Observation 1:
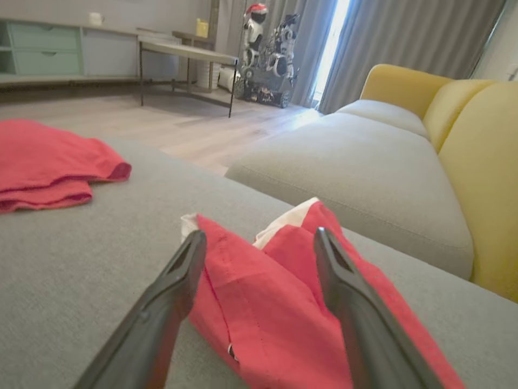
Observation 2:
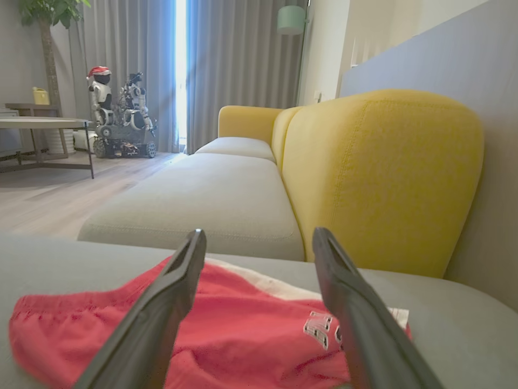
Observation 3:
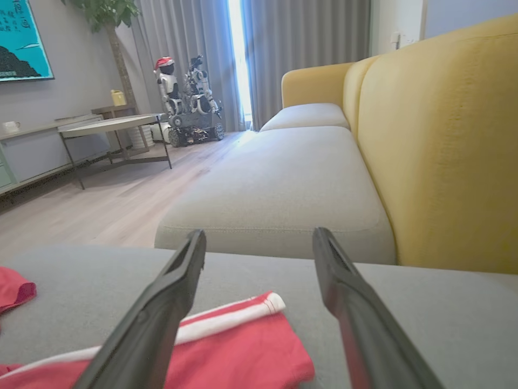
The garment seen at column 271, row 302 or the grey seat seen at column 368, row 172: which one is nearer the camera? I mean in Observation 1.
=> garment
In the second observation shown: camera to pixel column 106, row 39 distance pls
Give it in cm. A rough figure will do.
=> 343
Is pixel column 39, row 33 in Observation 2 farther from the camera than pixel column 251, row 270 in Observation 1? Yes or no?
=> Yes.
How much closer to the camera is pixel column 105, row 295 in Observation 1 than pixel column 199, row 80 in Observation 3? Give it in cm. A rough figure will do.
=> 312
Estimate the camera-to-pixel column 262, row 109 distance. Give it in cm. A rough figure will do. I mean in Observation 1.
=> 299
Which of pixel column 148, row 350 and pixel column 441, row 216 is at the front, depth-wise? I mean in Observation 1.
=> pixel column 148, row 350
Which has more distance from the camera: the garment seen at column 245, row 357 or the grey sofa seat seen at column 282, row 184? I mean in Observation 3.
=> grey sofa seat
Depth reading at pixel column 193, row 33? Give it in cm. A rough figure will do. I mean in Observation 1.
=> 313
